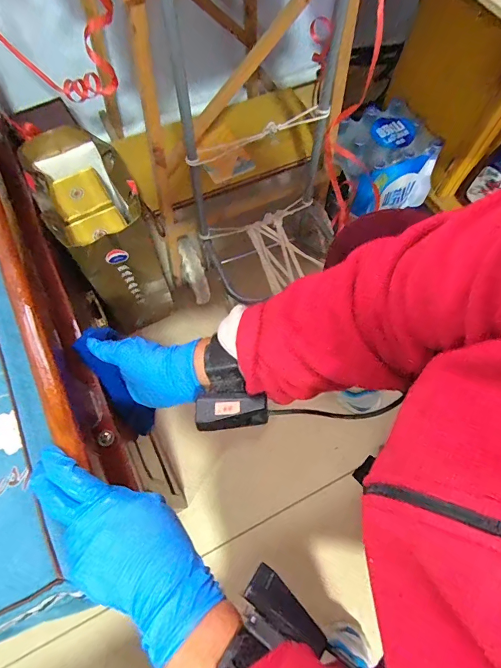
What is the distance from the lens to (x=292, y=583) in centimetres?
68.9

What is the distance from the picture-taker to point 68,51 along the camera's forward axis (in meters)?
0.77

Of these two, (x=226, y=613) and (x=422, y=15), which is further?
(x=422, y=15)

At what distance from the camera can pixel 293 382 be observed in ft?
1.16

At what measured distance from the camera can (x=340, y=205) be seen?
32.53 inches

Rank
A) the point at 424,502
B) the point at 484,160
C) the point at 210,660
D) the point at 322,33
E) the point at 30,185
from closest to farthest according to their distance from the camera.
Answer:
the point at 424,502 → the point at 210,660 → the point at 322,33 → the point at 30,185 → the point at 484,160

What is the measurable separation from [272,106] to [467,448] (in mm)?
839

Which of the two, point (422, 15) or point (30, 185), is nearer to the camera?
point (30, 185)

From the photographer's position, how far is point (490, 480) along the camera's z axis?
18.3 cm

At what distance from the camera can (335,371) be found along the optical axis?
0.34 metres

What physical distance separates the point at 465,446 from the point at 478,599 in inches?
2.69

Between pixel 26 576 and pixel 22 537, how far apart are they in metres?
0.03

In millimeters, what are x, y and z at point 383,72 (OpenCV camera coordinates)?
(355, -700, 1026)

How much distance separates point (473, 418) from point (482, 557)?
0.07 meters

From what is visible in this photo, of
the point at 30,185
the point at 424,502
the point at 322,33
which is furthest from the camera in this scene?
the point at 30,185

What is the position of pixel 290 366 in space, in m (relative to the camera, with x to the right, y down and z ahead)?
(0.036, 0.030, 0.347)

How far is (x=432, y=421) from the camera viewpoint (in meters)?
0.23

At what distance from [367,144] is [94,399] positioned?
0.70 m

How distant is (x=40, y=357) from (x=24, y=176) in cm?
40.2

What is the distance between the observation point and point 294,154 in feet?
2.58

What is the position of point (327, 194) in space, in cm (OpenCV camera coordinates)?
(16.5, -30.1, 82.5)

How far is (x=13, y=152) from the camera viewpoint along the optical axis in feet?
2.08

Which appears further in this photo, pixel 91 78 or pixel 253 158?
pixel 253 158
